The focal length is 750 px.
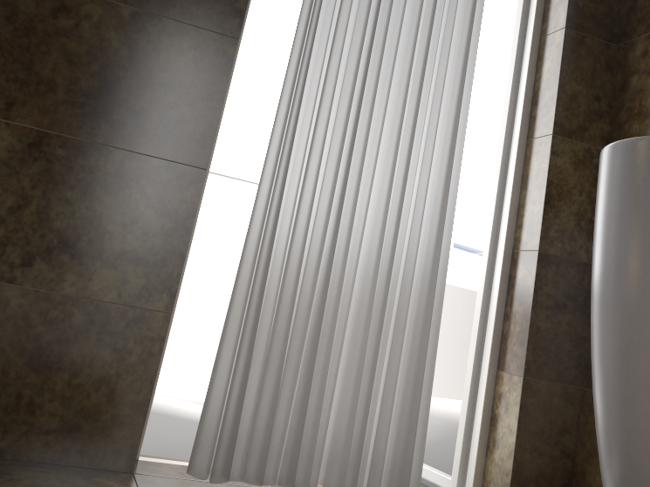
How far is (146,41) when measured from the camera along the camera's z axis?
1.87 metres

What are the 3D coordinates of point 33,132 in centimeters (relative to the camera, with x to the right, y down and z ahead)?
(-69, -26, 179)

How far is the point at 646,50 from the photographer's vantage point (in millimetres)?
2212

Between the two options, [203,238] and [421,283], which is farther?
[203,238]

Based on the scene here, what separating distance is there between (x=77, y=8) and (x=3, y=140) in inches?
14.4

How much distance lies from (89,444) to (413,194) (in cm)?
100

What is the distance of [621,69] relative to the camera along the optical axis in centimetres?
231

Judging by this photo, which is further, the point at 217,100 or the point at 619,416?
the point at 217,100

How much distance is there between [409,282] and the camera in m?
2.04

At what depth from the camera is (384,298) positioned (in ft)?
6.62

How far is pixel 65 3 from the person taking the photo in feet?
5.93

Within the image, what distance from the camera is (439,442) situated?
8.15 feet

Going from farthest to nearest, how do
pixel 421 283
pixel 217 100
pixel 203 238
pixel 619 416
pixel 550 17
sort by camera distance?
pixel 203 238, pixel 550 17, pixel 421 283, pixel 217 100, pixel 619 416

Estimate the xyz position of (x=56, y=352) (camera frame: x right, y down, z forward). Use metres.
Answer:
(-0.61, 0.24, 1.81)

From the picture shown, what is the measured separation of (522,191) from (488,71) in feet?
1.65

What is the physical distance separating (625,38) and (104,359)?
1.79m

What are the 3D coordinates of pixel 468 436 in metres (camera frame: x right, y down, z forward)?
(0.43, 0.56, 2.37)

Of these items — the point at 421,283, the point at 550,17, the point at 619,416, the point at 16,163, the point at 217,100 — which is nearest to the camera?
the point at 619,416

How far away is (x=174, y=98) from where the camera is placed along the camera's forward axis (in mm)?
1894

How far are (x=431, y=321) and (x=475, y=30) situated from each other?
2.78 feet

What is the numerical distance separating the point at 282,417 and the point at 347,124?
2.44ft

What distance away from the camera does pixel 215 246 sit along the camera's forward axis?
14.5 feet

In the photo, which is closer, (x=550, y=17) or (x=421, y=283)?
(x=421, y=283)
